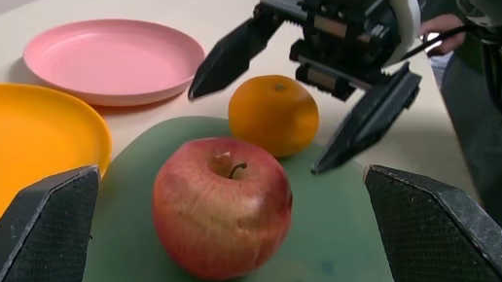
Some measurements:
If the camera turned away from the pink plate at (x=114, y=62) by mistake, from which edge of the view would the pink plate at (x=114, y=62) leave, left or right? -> left
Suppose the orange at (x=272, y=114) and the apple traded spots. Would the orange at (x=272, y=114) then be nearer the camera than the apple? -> yes
